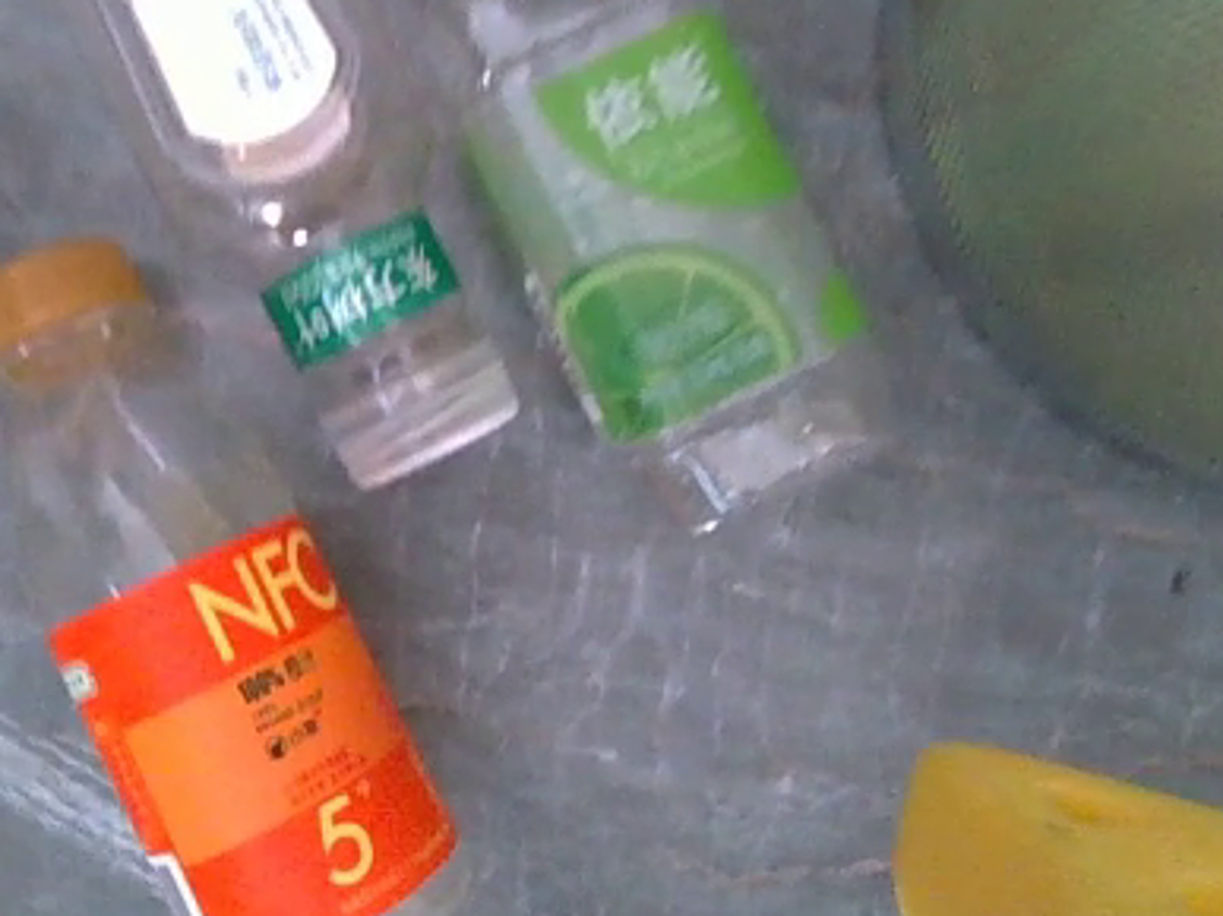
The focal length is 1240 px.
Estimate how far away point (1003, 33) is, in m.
0.24
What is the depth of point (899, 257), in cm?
29.8
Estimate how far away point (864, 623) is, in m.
0.29
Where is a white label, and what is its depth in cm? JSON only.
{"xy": [244, 52], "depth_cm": 23.9}
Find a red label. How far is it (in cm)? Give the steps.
Position in the image: (285, 810)
Opposite edges: (133, 817), (388, 691)
Apparent size = √((388 - 133)² + (817 - 691)²) = 284 px
Physical size ≈ 5.4 cm
Depth = focal length × physical size / apparent size = 1240 × 5.4 / 284 = 23.6 cm
